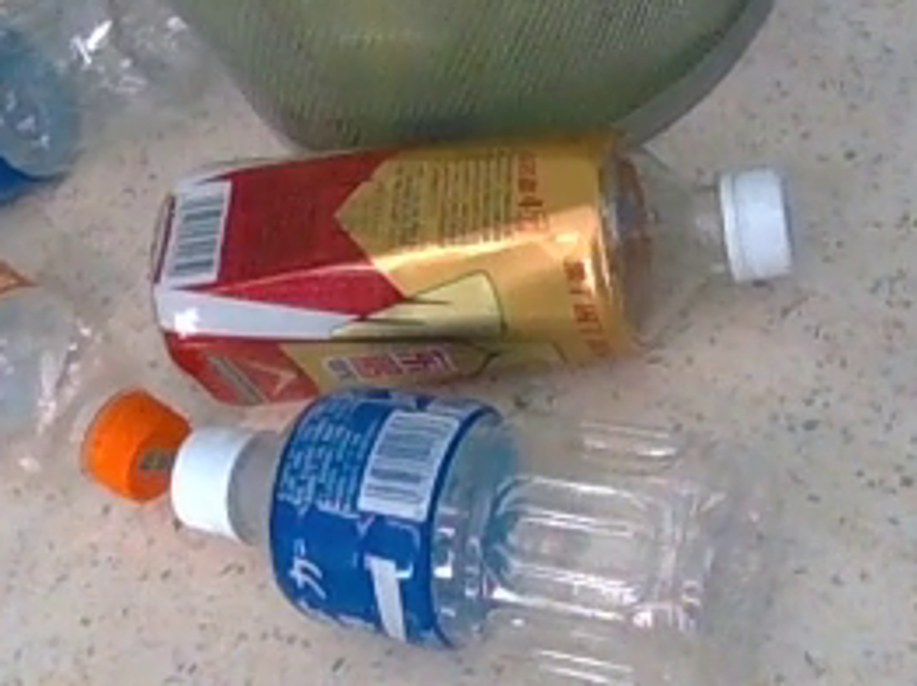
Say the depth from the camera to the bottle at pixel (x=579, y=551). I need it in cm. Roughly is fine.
about 36 centimetres
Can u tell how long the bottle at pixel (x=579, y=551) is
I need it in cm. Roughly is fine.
about 16 centimetres
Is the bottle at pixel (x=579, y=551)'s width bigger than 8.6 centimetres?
no
